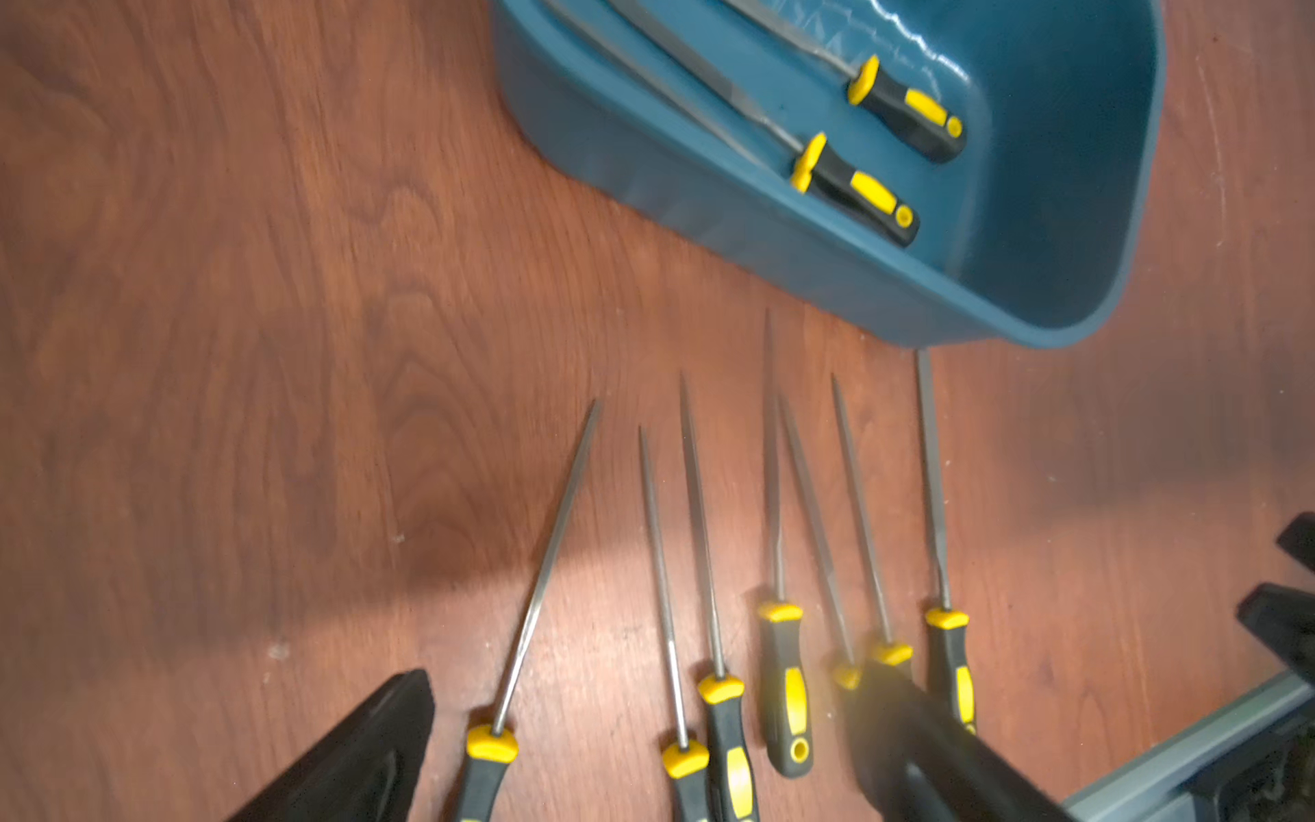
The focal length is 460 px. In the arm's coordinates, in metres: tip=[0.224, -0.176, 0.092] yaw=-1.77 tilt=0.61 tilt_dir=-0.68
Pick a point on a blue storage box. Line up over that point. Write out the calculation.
Blue storage box: pixel (1048, 75)
Spot straight below the gripper: (583, 575)
Gap right in the image ≈ 0.202 m
Gap up in the image ≈ 0.201 m
Image right, in the arm's axes = (cos(yaw), sin(yaw)) = (cos(-1.77), sin(-1.77)) = (-0.198, -0.980)
Image up, in the arm's axes = (-sin(yaw), cos(yaw)) = (0.980, -0.198)
Move = gap right × image right + gap up × image up = 0.202 × (-0.198, -0.980) + 0.201 × (0.980, -0.198) = (0.157, -0.238) m
Goal = tip + move = (0.224, -0.176) + (0.157, -0.238) = (0.381, -0.414) m
Distance to move = √(0.157² + (-0.238)²) = 0.285 m
Lined up before moving (within 0.02 m)? 0.285 ≥ 0.02, so no
